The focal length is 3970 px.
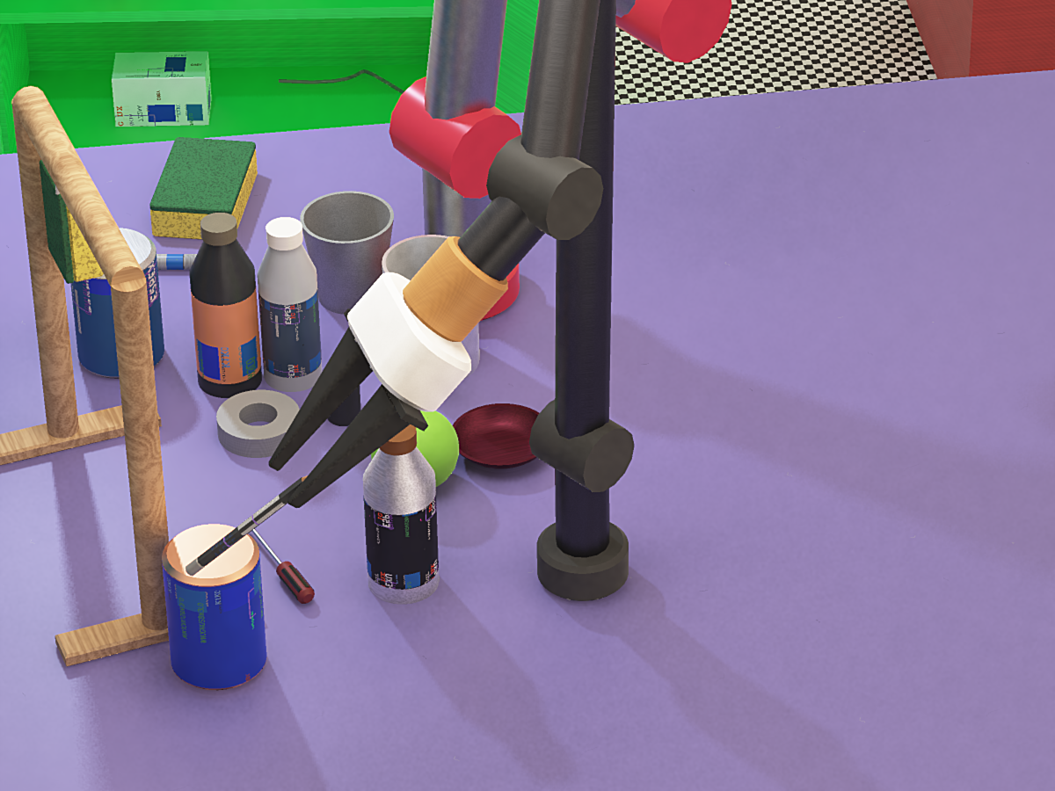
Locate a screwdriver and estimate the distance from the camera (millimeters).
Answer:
[290,576], 3131 millimeters

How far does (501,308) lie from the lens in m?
3.44

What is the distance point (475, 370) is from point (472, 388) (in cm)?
2.5

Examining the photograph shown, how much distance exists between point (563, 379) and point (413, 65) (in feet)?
7.00

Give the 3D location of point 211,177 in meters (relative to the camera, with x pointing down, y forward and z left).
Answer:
(-0.196, 3.560, 0.283)

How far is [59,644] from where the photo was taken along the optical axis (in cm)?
307.4

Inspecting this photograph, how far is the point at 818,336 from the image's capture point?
11.179ft

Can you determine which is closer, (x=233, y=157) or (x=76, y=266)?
(x=76, y=266)

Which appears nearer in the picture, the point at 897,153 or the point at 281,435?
the point at 281,435

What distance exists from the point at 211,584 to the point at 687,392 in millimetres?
542

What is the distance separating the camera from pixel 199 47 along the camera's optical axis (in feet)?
16.70

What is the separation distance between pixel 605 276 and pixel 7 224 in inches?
31.52

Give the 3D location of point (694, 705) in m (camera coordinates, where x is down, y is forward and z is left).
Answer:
(0.236, 3.020, -0.127)

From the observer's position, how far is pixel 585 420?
9.951 ft

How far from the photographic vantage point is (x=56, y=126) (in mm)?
3055

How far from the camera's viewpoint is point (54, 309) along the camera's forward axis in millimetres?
3210

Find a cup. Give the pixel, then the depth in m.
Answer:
(346, 244), 3.386 m

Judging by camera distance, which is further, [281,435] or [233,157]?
[233,157]

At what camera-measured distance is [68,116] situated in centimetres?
501.9
